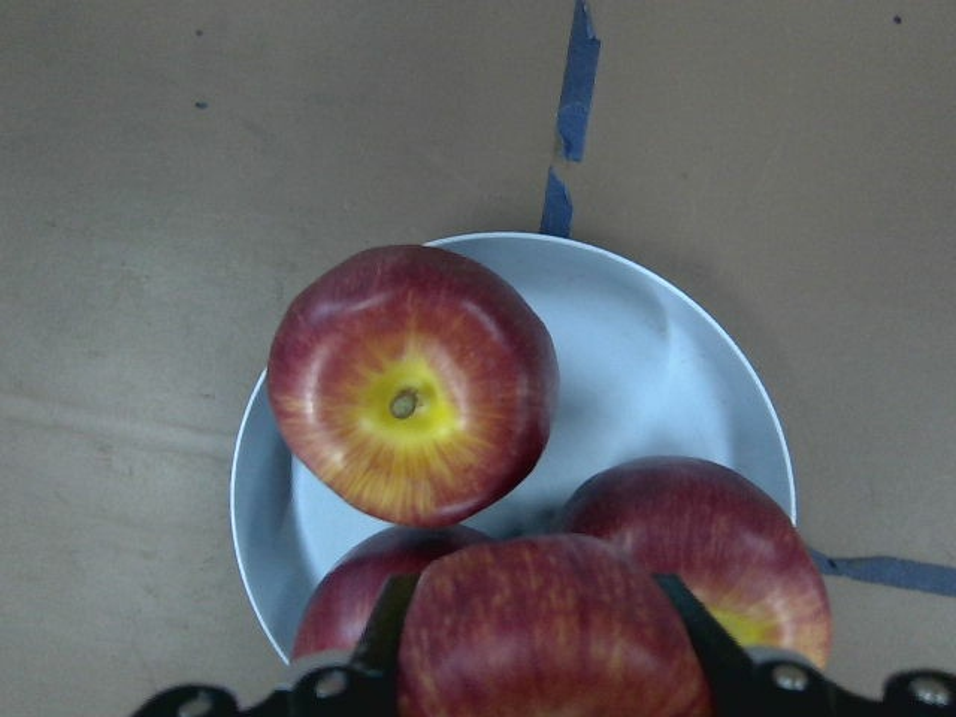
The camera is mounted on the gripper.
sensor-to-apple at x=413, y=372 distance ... 0.172 metres
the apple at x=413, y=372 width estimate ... 0.071 metres
